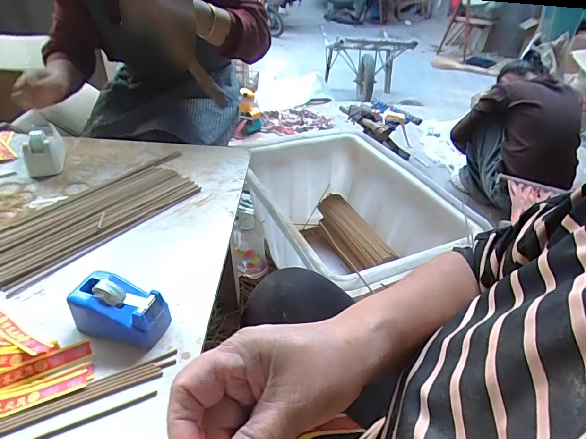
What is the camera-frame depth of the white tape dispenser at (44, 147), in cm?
71.2
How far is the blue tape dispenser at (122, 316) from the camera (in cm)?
43.0
